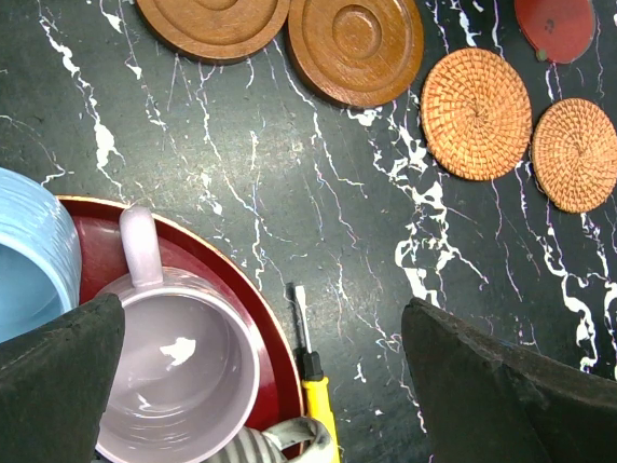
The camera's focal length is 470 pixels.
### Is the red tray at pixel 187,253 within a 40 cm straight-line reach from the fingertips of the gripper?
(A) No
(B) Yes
(B) Yes

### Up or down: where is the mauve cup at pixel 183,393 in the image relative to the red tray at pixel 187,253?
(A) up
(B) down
(B) down

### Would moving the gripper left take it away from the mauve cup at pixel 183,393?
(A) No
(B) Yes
(A) No

